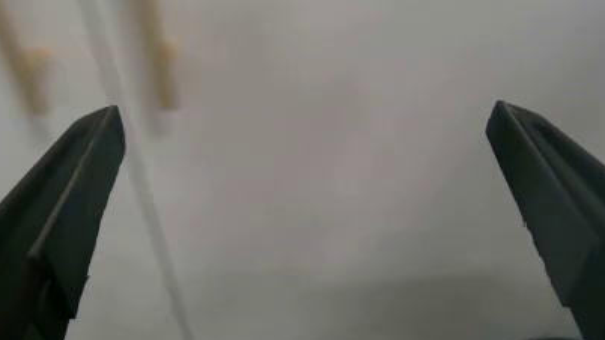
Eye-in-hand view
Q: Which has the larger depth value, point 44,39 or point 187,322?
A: point 187,322
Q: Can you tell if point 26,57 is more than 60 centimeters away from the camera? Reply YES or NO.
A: NO
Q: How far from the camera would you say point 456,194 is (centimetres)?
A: 39.2 centimeters
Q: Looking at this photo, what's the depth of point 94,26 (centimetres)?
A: 25.9 centimeters
